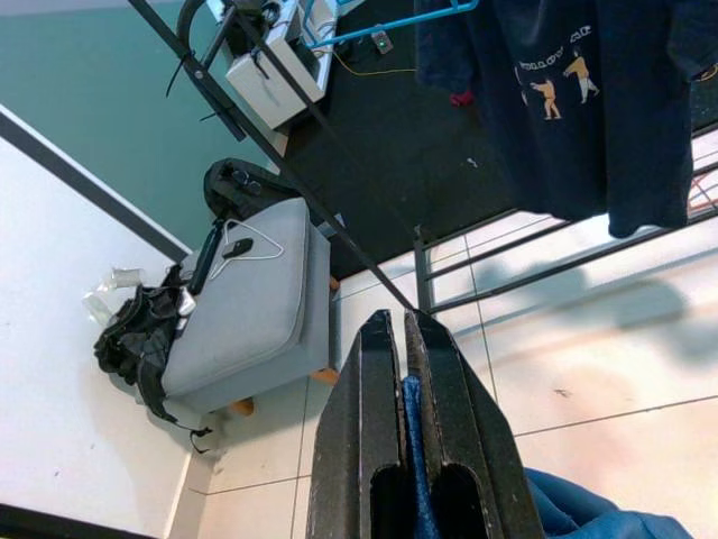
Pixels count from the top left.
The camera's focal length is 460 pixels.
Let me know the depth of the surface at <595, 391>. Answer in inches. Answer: 33.9 in
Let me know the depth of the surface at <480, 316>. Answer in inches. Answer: 43.3 in
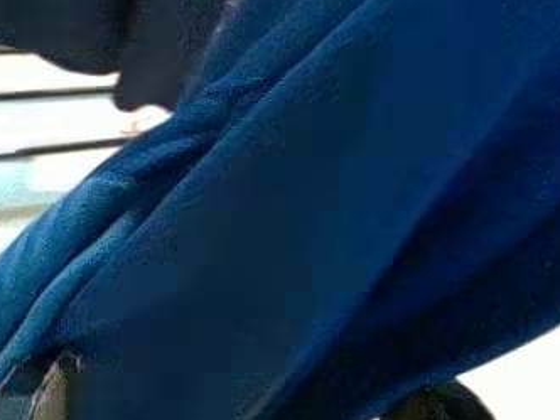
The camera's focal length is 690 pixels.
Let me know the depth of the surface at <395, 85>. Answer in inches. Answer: 3.1 in
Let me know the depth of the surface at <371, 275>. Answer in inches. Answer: 3.4 in
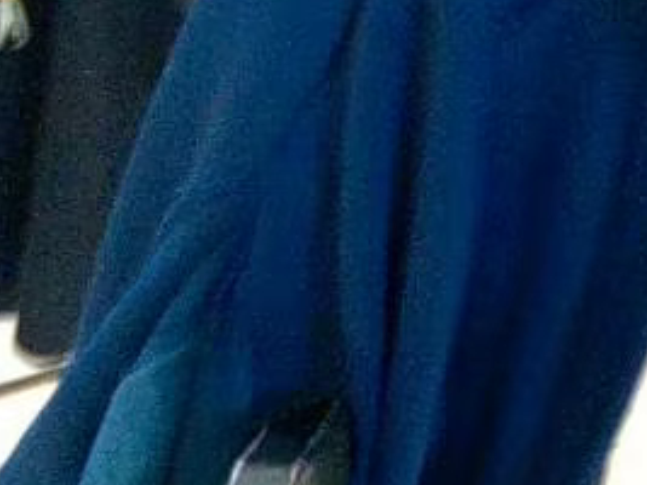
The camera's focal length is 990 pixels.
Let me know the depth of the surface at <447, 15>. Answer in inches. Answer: 4.2 in
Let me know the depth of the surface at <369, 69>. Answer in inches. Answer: 4.3 in
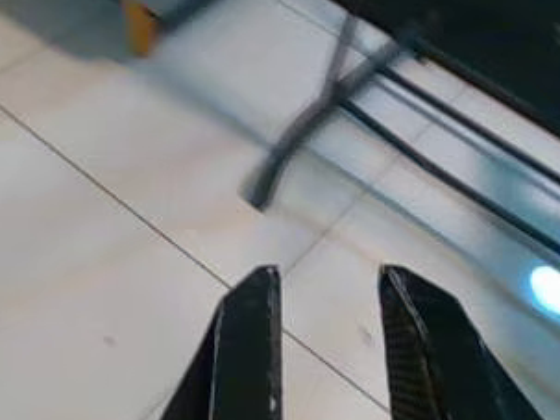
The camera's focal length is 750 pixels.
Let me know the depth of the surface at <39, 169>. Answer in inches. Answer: 39.4 in
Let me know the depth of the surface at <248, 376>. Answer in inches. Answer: 3.2 in
